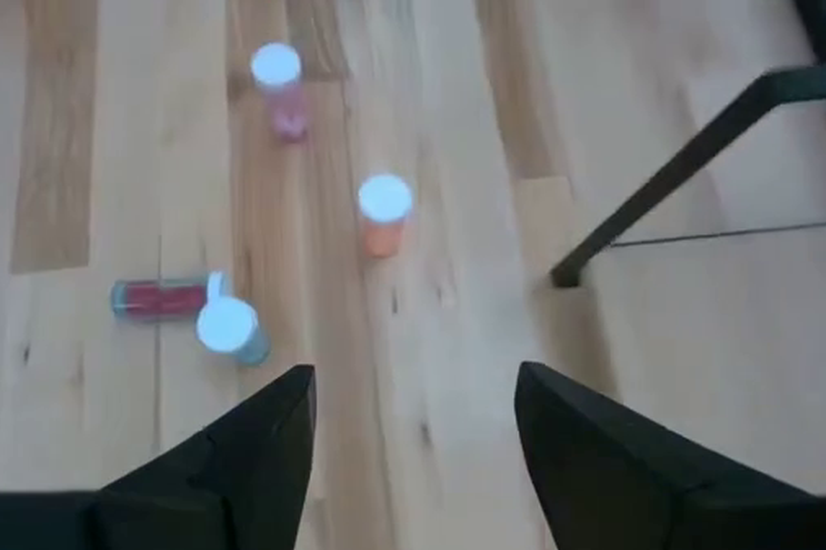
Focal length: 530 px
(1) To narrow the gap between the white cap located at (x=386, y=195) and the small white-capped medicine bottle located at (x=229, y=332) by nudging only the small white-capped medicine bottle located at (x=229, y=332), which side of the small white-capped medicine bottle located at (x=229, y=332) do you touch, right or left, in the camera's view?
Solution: left
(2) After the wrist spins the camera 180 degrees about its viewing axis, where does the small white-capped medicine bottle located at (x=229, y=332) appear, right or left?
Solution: right
